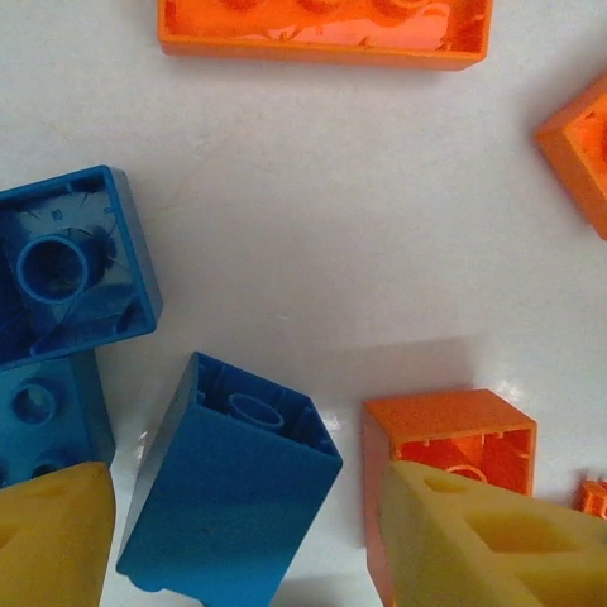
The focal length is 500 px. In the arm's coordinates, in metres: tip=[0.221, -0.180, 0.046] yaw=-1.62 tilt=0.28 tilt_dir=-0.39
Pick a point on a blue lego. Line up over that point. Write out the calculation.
Blue lego: at (226, 486)
Spot straight below the gripper: (245, 487)
Gap right in the picture ~ -0.003 m
Gap up in the picture ~ 0.001 m
Picture right, in the arm's axes = (cos(yaw), sin(yaw)) = (cos(-1.62), sin(-1.62)) = (-0.049, -0.999)
Picture up, in the arm's axes = (-sin(yaw), cos(yaw)) = (0.999, -0.049)
Move = gap right * picture right + gap up * picture up = -0.003 * (-0.049, -0.999) + 0.001 * (0.999, -0.049) = (0.001, 0.003) m
New position = tip + move = (0.221, -0.180) + (0.001, 0.003) = (0.222, -0.177) m
Distance to move = sqrt(0.001**2 + 0.003**2) = 0.003 m
Already lined up (within 0.02 m)? 0.003 < 0.02, so yes
